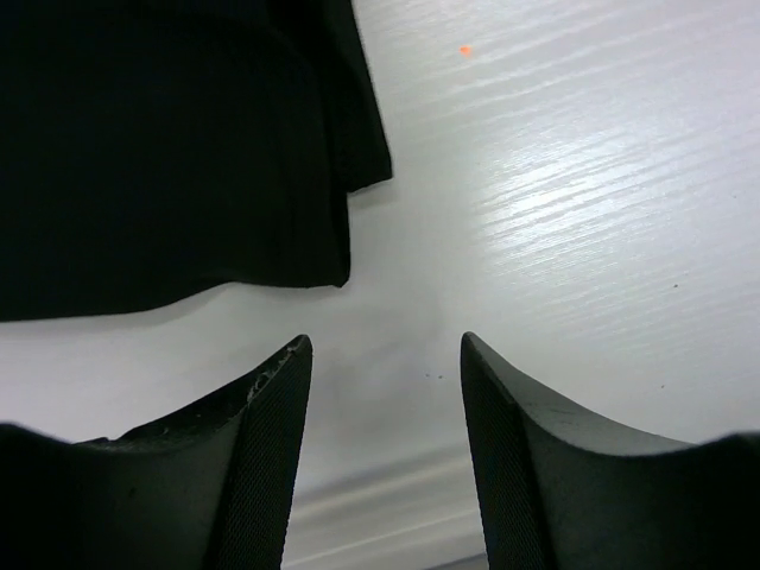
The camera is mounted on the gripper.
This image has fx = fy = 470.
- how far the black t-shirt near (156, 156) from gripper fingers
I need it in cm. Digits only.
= 9.6
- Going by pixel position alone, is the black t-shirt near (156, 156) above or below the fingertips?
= above
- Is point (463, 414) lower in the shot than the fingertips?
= yes
